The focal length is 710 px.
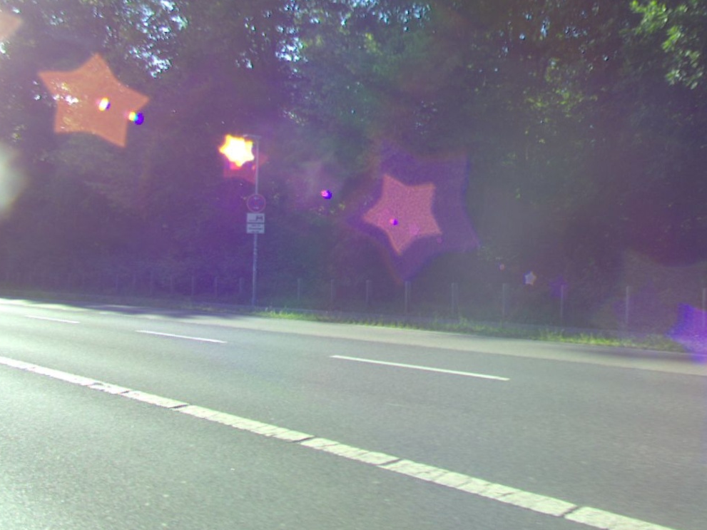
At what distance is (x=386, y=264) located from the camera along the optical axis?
24.6m

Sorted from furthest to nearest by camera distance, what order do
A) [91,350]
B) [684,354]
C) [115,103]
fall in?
[115,103] > [91,350] > [684,354]

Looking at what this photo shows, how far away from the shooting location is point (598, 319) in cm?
1577

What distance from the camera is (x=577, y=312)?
1693cm

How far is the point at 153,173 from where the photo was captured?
28547 millimetres

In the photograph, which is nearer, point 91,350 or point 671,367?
point 671,367

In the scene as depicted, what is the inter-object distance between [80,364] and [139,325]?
6.25 metres

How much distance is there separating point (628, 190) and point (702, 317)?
3419mm

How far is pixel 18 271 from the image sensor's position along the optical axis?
143 feet

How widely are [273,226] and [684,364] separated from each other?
1890cm

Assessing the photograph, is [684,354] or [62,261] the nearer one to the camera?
[684,354]

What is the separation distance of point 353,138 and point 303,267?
633cm

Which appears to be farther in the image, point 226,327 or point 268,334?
point 226,327

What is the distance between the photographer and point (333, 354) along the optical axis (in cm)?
1116

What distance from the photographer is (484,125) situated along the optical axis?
1897cm

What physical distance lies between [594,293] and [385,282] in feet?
29.8

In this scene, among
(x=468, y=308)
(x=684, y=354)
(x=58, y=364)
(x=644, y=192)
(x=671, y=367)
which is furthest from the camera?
(x=468, y=308)

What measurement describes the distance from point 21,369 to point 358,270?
617 inches

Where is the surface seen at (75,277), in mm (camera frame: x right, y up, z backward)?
(-14088, -562, -39480)

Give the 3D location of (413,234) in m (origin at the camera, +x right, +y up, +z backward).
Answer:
(2.04, 1.00, -23.56)

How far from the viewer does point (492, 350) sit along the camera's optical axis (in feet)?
36.1

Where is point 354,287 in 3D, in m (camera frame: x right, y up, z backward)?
(0.12, -0.70, -23.71)

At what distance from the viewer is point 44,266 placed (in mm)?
41966
